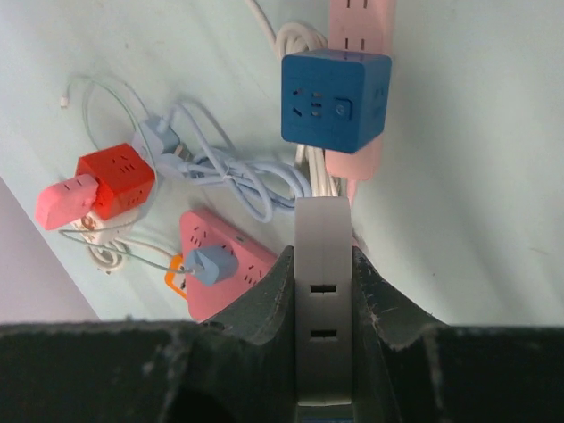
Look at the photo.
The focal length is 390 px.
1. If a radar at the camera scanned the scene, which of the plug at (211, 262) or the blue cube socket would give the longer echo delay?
the plug
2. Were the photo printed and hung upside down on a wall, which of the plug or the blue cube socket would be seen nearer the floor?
the blue cube socket
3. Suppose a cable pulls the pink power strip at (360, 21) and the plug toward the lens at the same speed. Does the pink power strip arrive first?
yes
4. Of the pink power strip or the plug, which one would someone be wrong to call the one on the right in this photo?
the plug
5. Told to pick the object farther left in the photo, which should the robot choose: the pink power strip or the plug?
the plug
